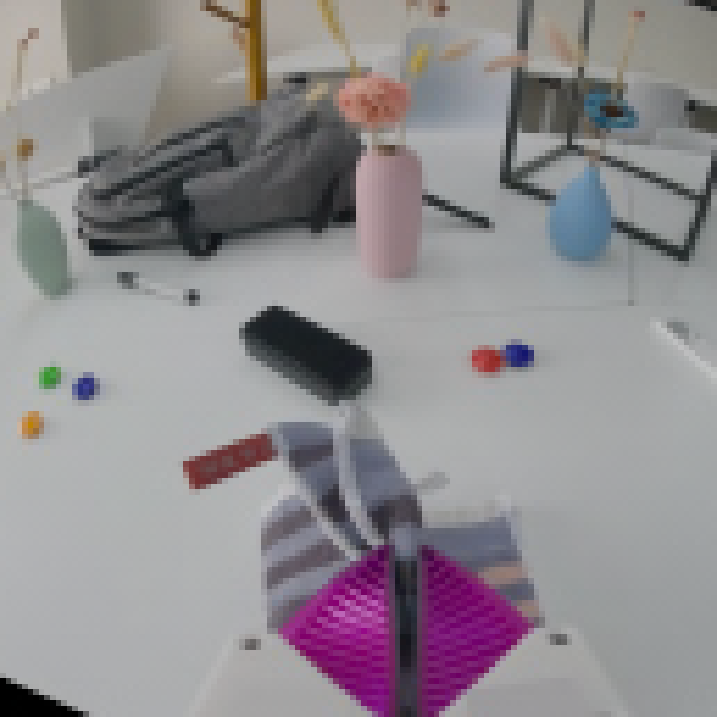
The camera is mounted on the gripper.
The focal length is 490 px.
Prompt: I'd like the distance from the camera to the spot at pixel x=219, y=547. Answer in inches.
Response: around 13.0 inches

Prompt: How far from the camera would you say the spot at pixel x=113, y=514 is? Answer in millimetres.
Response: around 349 millimetres

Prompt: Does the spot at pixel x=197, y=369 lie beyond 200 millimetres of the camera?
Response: yep

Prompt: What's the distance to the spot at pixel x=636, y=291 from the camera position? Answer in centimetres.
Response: around 54.6 centimetres

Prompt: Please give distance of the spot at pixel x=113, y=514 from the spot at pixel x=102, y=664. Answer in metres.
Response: around 0.130 metres

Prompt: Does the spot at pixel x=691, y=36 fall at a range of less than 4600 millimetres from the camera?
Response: yep

